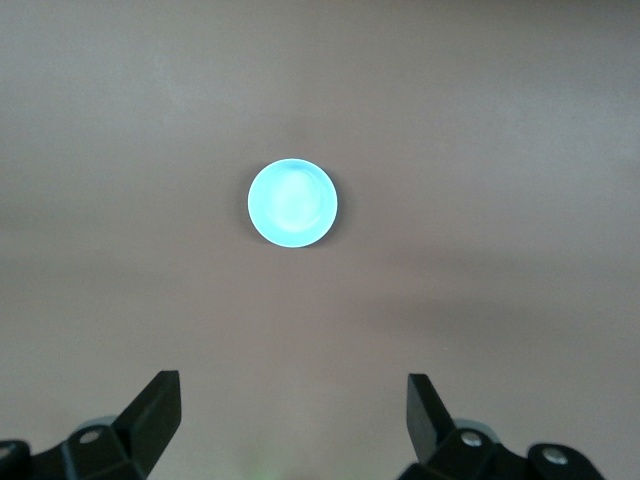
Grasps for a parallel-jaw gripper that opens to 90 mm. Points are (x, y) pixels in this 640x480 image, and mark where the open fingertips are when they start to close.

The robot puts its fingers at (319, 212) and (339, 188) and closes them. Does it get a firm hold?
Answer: No

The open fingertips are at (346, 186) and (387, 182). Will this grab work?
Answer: No

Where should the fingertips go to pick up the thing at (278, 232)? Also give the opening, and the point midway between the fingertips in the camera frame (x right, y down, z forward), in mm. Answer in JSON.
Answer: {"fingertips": [[301, 186], [349, 188]], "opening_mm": 68, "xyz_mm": [4, -77, 547]}

